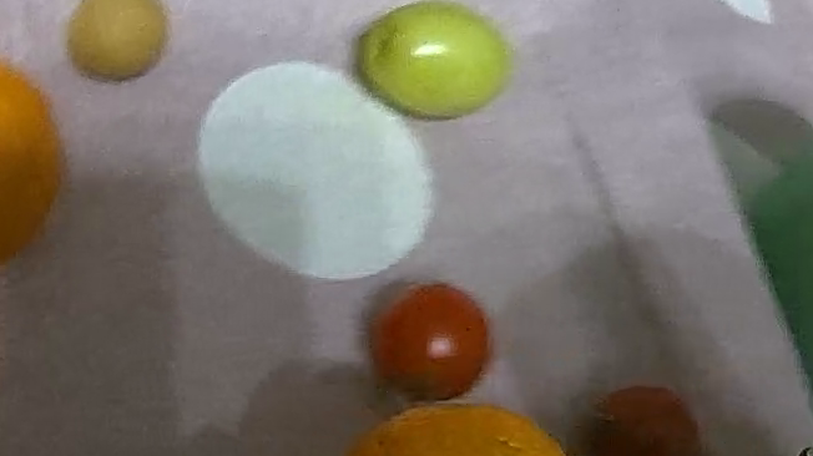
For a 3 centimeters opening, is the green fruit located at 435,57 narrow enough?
No.
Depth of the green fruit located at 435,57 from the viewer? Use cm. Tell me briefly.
Its depth is about 21.1 centimeters.
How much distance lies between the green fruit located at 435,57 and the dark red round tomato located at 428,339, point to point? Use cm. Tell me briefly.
Estimated: 8.7 centimeters.
